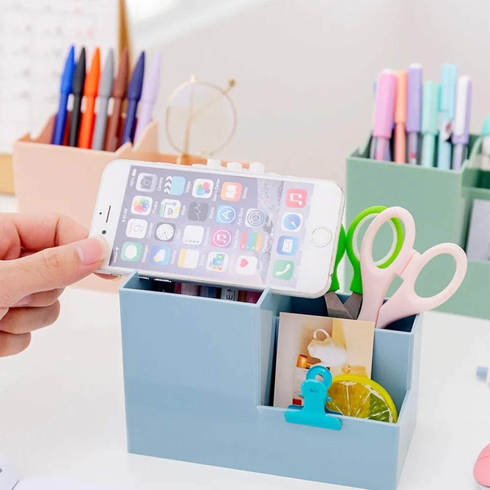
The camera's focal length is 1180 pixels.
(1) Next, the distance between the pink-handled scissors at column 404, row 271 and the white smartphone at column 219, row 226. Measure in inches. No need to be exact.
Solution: 4 in
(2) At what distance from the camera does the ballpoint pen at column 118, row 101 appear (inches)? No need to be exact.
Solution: 36 in
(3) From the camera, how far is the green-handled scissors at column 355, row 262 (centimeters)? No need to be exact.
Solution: 69 cm
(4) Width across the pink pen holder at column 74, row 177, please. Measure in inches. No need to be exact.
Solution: 6 in
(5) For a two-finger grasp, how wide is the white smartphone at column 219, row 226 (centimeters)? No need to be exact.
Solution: 6 cm
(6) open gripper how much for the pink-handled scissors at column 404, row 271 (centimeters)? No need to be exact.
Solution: 6 cm
